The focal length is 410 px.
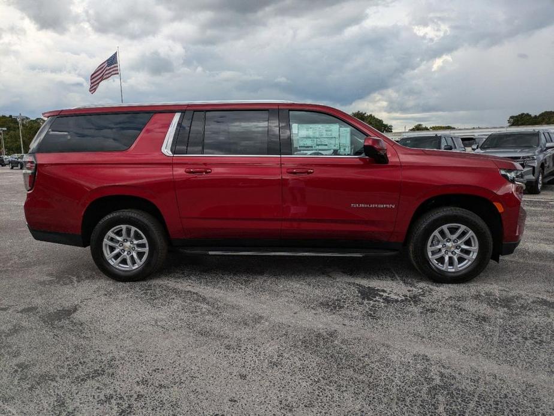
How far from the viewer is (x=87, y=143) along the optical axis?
14.1ft

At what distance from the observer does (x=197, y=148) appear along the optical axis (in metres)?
4.20

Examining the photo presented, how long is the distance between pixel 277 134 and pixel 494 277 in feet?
9.21

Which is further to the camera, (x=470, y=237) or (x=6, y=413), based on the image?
(x=470, y=237)

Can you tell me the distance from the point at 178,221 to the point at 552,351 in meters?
3.37

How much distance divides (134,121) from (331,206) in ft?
7.39

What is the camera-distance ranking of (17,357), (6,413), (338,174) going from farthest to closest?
(338,174), (17,357), (6,413)

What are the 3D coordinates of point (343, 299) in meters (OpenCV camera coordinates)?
(0.62, 0.85, 3.79)

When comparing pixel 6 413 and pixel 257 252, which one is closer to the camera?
pixel 6 413

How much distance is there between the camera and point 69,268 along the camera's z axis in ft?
16.1

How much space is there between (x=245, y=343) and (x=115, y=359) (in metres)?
0.88

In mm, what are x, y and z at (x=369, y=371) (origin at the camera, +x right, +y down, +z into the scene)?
(585, 1035, 2576)

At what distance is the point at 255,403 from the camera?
2266 millimetres

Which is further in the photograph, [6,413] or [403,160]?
[403,160]

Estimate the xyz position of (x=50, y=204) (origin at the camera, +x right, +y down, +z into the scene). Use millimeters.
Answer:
(-2396, -35, 4320)

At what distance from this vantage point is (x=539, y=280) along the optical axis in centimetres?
433

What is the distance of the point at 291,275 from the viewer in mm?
4527

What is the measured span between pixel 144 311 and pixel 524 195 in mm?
11675

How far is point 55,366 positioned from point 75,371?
176 millimetres

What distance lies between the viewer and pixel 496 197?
4.01m

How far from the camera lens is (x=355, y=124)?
13.8 feet

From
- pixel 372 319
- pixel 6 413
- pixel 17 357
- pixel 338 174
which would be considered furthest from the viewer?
pixel 338 174

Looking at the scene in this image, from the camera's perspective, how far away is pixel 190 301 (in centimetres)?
378
